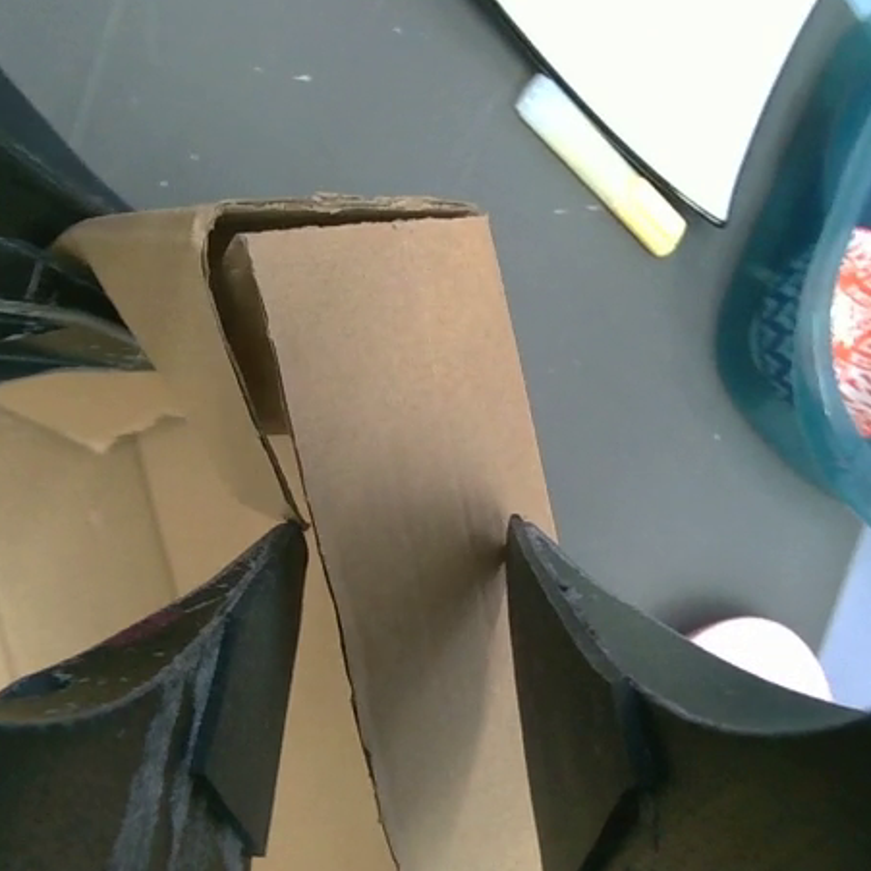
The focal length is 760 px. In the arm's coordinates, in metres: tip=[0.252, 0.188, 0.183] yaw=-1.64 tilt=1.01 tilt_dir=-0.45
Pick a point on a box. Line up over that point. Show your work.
Box: at (335, 387)
Going straight down, the gripper lands at: (403, 535)
Offset right in the image ≈ -0.022 m
Offset up in the image ≈ 0.027 m
Image right, in the arm's axes = (cos(yaw), sin(yaw)) = (cos(-1.64), sin(-1.64)) = (-0.069, -0.998)
Image up, in the arm's axes = (-sin(yaw), cos(yaw)) = (0.998, -0.069)
Move = offset right · image right + offset up · image up = -0.022 · (-0.069, -0.998) + 0.027 · (0.998, -0.069) = (0.028, 0.020) m
Goal = tip + move = (0.252, 0.188) + (0.028, 0.020) = (0.280, 0.208) m
Distance to move = √(0.028² + 0.020²) = 0.034 m
Already lined up (within 0.02 m)? 0.034 ≥ 0.02, so no
